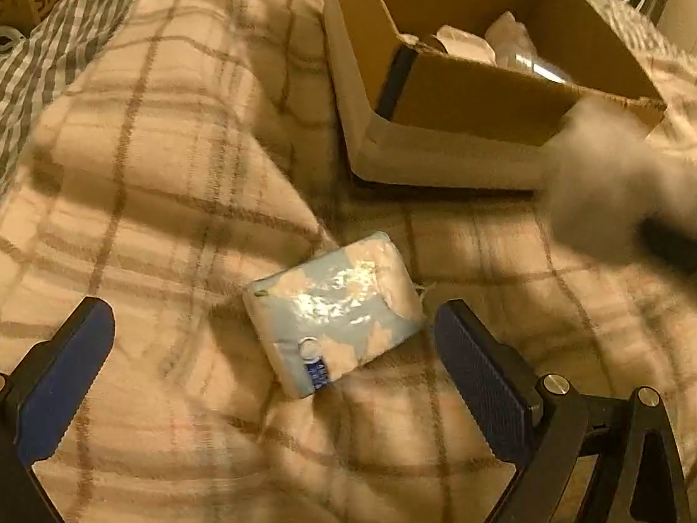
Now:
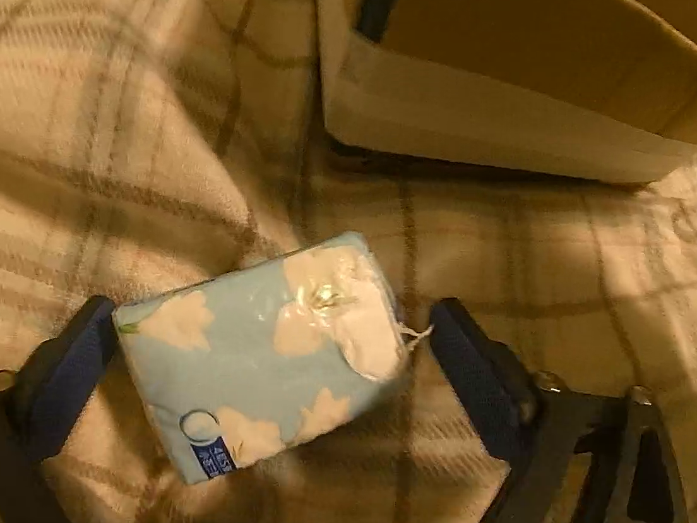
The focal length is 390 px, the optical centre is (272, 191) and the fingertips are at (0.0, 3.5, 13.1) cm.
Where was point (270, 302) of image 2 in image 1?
[341, 272]
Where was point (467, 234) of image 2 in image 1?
[450, 235]
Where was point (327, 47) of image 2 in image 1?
[351, 117]
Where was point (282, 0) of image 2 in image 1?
[308, 77]
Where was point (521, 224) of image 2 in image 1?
[486, 226]
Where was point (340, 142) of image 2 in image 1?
[362, 179]
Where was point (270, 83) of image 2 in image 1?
[307, 141]
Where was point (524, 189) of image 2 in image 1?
[488, 202]
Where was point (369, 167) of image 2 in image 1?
[379, 195]
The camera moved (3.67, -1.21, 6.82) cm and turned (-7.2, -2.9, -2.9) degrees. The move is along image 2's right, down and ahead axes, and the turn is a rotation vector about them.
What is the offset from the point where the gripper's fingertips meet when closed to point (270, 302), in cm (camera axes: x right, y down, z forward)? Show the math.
In image 1: (341, 272)
Lens distortion: small
With the camera's turn undone = (341, 272) rotated by (7.2, 2.9, 2.9) degrees = (357, 226)
Disparity in x = 357 - 270 = 87 px
Pixels from centre = 357 - 272 = 85 px
Depth = (focal length * move right - pixels from centre * move ahead) / disparity = (390 * 3.67 - 85 * 6.82) / 87 = (1431.3 - 579.7) / 87 = 851.6 / 87 = 9.8 cm
Right of the camera = (x - centre x) * depth / focal length = (270 - 272) * 9.8 / 390 = -0.1 cm
Down from the camera = (y - centre y) * depth / focal length = (302 - 191) * 9.8 / 390 = 2.8 cm
From the fingertips = (right, down, depth) - fingertips = (-0.1, 2.8, 9.8) - (0.0, 3.5, 13.1) = (-0.1, -0.7, -3.3) cm
If I closed now, would that point be between the fingertips? maybe
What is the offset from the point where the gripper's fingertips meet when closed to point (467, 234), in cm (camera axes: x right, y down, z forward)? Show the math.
In image 1: (450, 235)
Lens distortion: large, but it mostly cancels out here
With the camera's turn undone = (450, 235) rotated by (7.2, 2.9, 2.9) degrees = (472, 196)
Disparity in y = 196 - 234 = -38 px
Pixels from centre = 196 - 191 = 5 px
Depth = (focal length * move down - pixels from centre * move ahead) / disparity = (390 * (-1.21) - 5 * 6.82) / (-38) = (-471.9 - 34.1) / (-38) = -506 / (-38) = 13.3 cm
Right of the camera ~ 7.3 cm
Down from the camera ~ 1.6 cm
From the fingertips = (right, down, depth) - fingertips = (7.3, 1.6, 13.3) - (0.0, 3.5, 13.1) = (7.3, -1.9, 0.2) cm
If I closed now, would that point be between the fingertips? no
